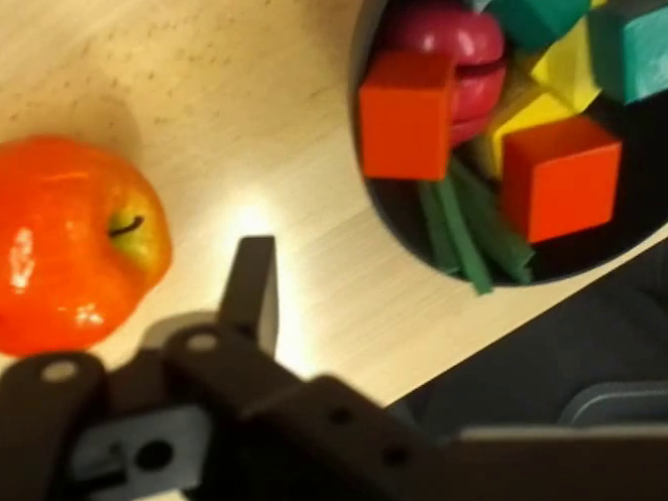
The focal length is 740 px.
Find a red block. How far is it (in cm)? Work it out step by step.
Position in the image: (563, 152)
Edges: (501, 193), (619, 163)
Size in the image = √((619 − 501)² + (193 − 163)²) = 122 px
Real size ≈ 4.7 cm
Distance from the camera = focal length × real size / size in the image = 740 × 4.7 / 122 = 28.5 cm
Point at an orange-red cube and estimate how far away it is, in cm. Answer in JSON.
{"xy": [407, 92], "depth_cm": 24.6}
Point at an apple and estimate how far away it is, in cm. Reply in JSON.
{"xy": [43, 243], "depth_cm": 24.0}
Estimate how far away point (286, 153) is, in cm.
31.5
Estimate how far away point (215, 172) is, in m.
0.310
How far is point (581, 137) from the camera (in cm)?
28.8
